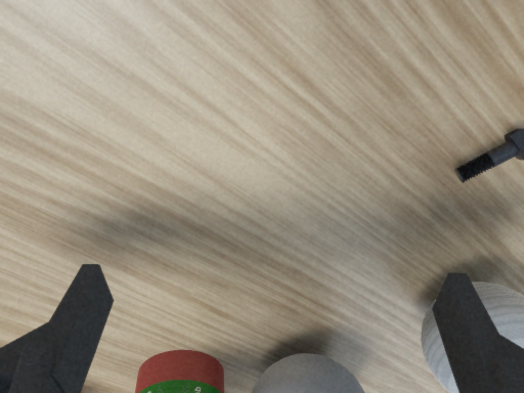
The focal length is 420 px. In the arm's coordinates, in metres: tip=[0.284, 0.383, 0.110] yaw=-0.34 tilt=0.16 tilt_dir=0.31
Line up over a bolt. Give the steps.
Bolt: pixel (494, 156)
Spot straight below the gripper: (261, 216)
Gap right in the image ≈ 0.078 m
Gap up in the image ≈ 0.025 m
Image right, in the arm's axes = (cos(yaw), sin(yaw)) = (cos(-0.34), sin(-0.34)) = (0.943, -0.333)
Image up, in the arm's axes = (-sin(yaw), cos(yaw)) = (0.333, 0.943)
Move = gap right × image right + gap up × image up = 0.078 × (0.943, -0.333) + 0.025 × (0.333, 0.943) = (0.082, -0.002) m
New position = tip + move = (0.284, 0.383) + (0.082, -0.002) = (0.366, 0.381) m
Distance to move = √(0.082² + (-0.002)²) = 0.082 m
Lined up already (within 0.02 m)? 0.082 ≥ 0.02, so no
